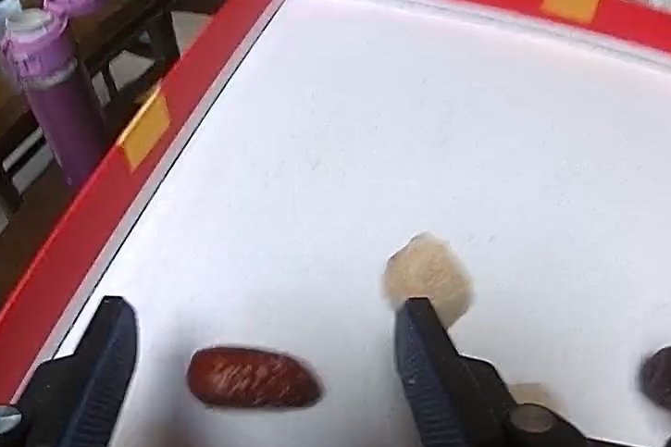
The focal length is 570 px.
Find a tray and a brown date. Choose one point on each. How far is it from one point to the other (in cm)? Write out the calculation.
Tray: pixel (619, 166), depth ≈ 18.0 cm
Brown date: pixel (223, 375), depth ≈ 13.0 cm
Gap across the image ≈ 14.8 cm
Depth gap = 18.0 - 13.0 = 5.0 cm
Distance = sqrt(gap across the image^2 + depth gap^2) = sqrt(14.8^2 + 5.0^2) = 15.6 cm
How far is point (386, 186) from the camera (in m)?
0.182
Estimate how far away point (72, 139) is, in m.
0.518
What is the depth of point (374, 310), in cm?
15.3
